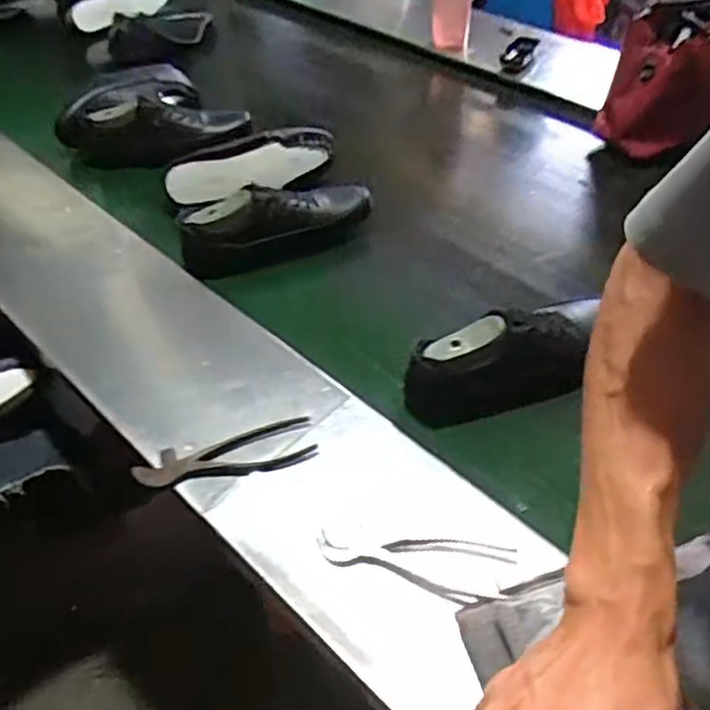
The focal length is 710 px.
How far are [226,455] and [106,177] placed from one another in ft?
2.258

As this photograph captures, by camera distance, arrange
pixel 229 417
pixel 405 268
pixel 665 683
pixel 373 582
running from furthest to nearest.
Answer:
pixel 405 268
pixel 229 417
pixel 373 582
pixel 665 683

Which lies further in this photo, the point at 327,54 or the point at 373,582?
the point at 327,54

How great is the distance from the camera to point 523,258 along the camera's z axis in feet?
3.426

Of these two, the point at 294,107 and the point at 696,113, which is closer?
the point at 696,113

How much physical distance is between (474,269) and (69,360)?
0.556 meters

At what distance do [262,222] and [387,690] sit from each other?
64.0cm

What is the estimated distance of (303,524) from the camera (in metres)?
0.721

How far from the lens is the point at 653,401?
0.438 m

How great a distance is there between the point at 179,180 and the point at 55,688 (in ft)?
3.073

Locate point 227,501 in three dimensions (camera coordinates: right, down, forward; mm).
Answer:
(-135, 154, 749)

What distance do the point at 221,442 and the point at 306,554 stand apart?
0.177 meters

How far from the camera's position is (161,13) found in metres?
1.727

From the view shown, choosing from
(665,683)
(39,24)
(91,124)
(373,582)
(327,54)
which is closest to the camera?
(665,683)

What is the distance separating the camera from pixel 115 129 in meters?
1.188

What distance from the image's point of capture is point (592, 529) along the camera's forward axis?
42.7cm

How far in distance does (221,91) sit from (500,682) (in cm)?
121.0

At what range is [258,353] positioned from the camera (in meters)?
0.899

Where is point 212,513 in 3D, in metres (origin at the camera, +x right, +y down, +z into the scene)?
(-0.149, 0.165, 0.742)

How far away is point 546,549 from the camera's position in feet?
2.226

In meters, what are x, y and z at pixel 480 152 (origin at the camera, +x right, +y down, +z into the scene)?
(0.253, -0.407, 1.425)

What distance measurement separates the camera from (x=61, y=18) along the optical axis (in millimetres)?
1629

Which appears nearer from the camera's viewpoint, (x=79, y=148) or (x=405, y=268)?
(x=405, y=268)
